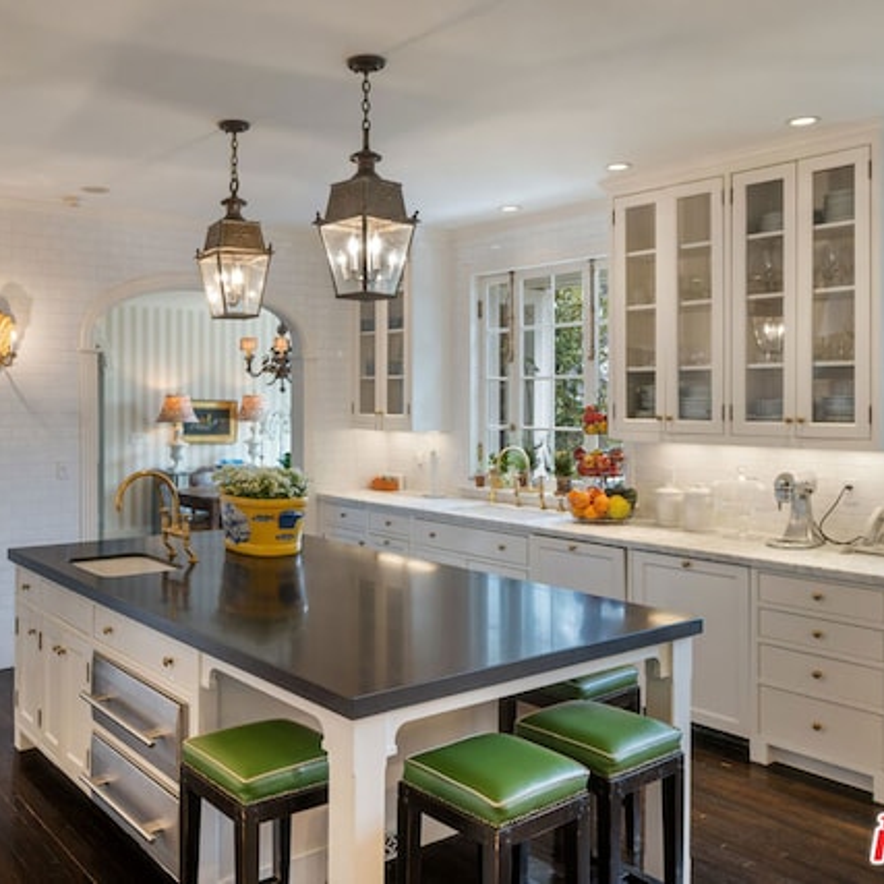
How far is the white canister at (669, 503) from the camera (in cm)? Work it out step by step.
Opposite edges: (669, 484), (669, 527)
Physical size ≈ 22.1 cm
Size in pixels = 527 - 484 = 43 px
Focal length ≈ 950 px
Distance from the camera = focal length × physical size / size in pixels = 950 × 22.1 / 43 = 488.3 cm
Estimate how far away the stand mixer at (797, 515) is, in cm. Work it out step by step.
Opposite edges: (793, 473), (794, 549)
Physical size ≈ 33.8 cm
Size in pixels = √((794 - 793)² + (549 - 473)²) = 76 px
Distance from the camera = focal length × physical size / size in pixels = 950 × 33.8 / 76 = 422.5 cm
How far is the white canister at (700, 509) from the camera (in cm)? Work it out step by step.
Opposite edges: (698, 486), (698, 531)
Physical size ≈ 22.2 cm
Size in pixels = 531 - 486 = 45 px
Distance from the camera = focal length × physical size / size in pixels = 950 × 22.2 / 45 = 468.7 cm
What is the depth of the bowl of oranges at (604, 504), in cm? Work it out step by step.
Opposite edges: (567, 503), (634, 503)
Physical size ≈ 35.2 cm
Size in pixels = 634 - 567 = 67 px
Distance from the camera = focal length × physical size / size in pixels = 950 × 35.2 / 67 = 499.1 cm
